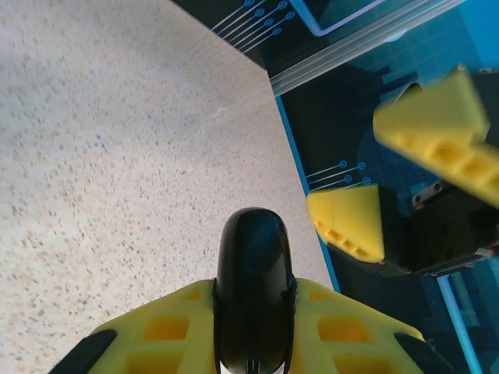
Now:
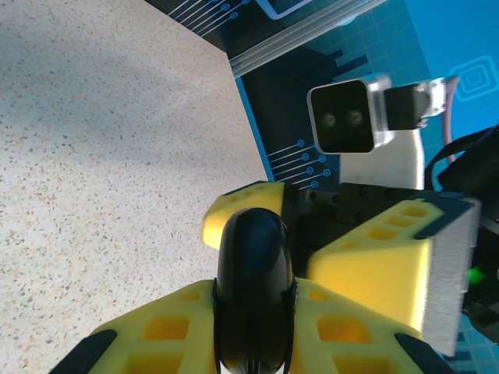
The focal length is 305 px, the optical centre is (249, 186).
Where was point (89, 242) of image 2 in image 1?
[113, 252]
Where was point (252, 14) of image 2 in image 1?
[295, 30]
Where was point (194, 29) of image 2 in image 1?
[236, 45]
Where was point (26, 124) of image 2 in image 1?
[60, 120]
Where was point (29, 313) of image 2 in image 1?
[38, 329]
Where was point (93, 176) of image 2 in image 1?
[124, 181]
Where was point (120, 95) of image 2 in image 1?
[159, 101]
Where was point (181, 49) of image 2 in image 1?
[222, 63]
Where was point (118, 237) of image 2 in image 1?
[145, 249]
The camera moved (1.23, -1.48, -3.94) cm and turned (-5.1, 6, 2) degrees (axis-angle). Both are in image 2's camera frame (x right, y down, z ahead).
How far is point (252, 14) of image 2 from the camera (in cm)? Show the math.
Match in image 1: (295, 30)
Lens distortion: small
Without the rotation = (295, 30) rotated by (5.1, -6, -2) degrees = (258, -5)
Parallax in y = -5 - 14 = -19 px
Pixels from centre = -5 - 186 = -191 px
Depth = (focal length × move down - pixels from centre × move ahead) / parallax = (305 × (-1.48) - (-191) × (-3.94)) / (-19) = (-451.4 - 752.54) / (-19) = -1203.94 / (-19) = 63.4 cm
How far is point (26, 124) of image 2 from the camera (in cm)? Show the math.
Match in image 1: (60, 120)
Lens distortion: small
Without the rotation = (60, 120) rotated by (5.1, -6, -2) degrees = (4, 93)
Parallax in y = 93 - 124 = -31 px
Pixels from centre = 93 - 186 = -93 px
Depth = (focal length × move down - pixels from centre × move ahead) / parallax = (305 × (-1.48) - (-93) × (-3.94)) / (-31) = (-451.4 - 366.42) / (-31) = -817.82 / (-31) = 26.4 cm
